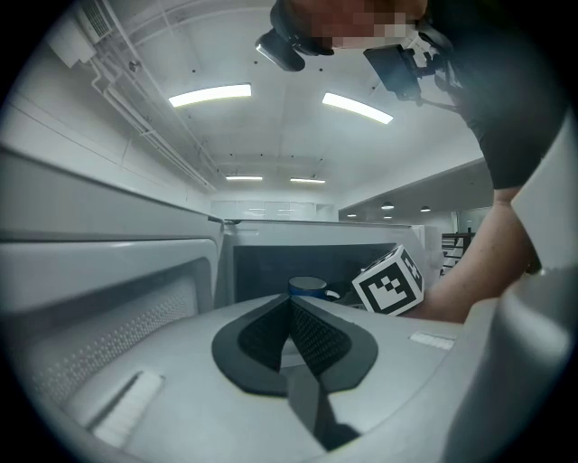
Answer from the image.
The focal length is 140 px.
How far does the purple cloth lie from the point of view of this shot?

no purple cloth in view

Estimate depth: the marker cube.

0.4 feet

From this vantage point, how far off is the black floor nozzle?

not in this picture

